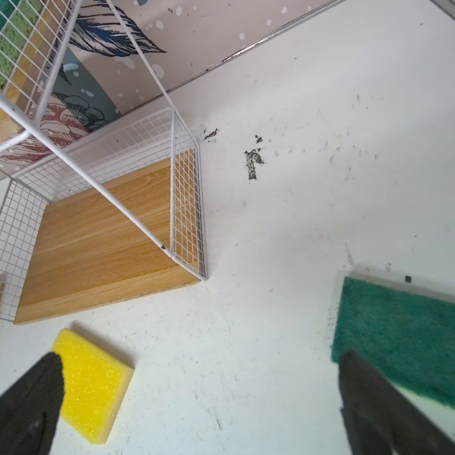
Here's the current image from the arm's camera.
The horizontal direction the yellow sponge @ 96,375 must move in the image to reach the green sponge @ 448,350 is right.
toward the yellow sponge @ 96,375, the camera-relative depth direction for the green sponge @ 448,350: farther
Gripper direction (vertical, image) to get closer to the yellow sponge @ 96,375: down.
